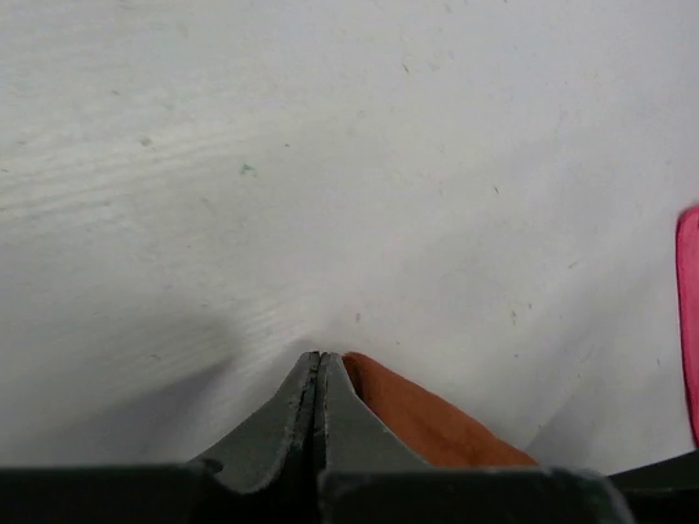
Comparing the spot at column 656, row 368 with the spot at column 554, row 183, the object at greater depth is the spot at column 656, row 368.
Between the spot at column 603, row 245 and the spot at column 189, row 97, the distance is 264 millimetres.
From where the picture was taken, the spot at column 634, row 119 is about 335 millimetres away.
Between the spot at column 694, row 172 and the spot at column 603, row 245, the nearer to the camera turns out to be the spot at column 603, row 245.
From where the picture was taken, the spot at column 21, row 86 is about 129 millimetres away.
